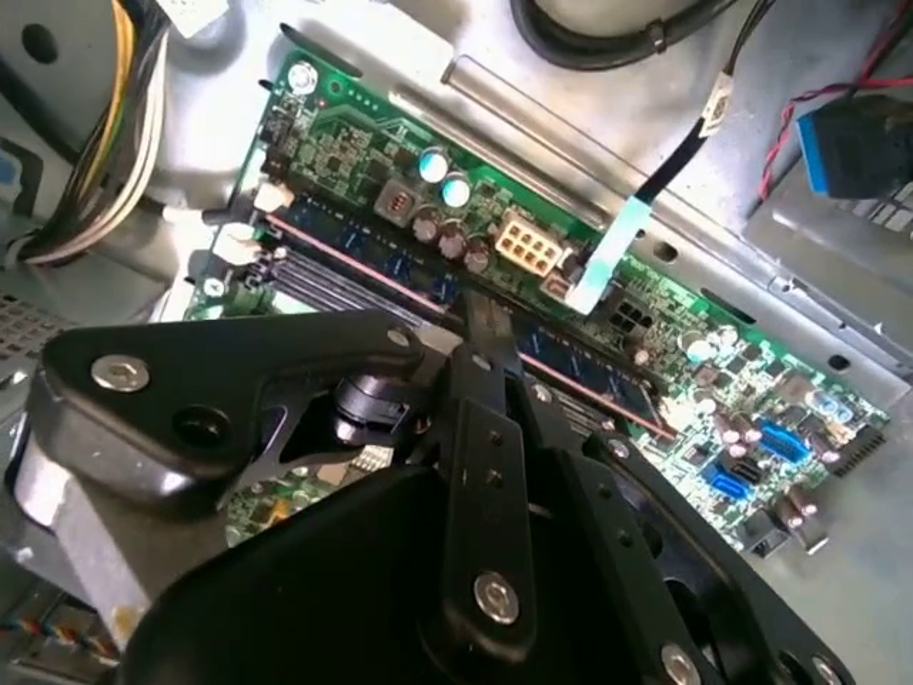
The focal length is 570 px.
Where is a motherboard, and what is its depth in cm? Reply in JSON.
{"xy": [375, 213], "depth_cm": 17.2}
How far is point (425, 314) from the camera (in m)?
0.180
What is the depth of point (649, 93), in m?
0.171
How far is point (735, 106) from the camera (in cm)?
17.3
